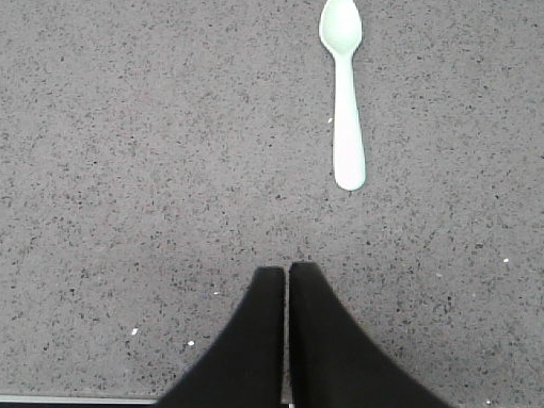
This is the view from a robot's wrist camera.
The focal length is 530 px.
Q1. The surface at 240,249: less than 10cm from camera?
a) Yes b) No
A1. b) No

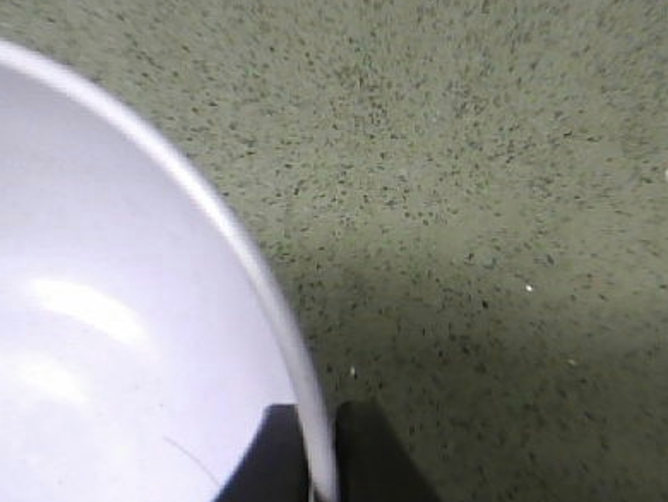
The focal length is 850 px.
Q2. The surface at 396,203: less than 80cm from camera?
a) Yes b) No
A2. a) Yes

